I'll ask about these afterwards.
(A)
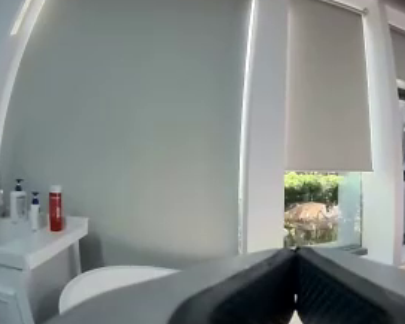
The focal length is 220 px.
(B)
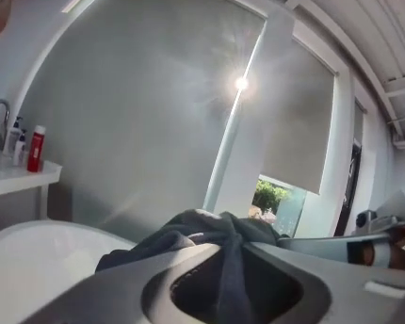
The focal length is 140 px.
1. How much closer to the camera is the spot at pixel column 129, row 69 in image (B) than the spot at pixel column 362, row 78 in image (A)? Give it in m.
0.56 m.
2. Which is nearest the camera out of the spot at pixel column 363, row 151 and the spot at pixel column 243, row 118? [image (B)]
The spot at pixel column 243, row 118.
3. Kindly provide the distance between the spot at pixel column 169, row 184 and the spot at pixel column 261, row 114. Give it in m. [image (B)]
0.66 m.
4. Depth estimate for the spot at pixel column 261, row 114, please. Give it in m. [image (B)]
0.76 m.
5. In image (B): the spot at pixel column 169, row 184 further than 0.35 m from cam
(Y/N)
Y.
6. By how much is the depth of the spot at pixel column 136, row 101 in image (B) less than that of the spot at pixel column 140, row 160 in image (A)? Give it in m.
0.54 m.
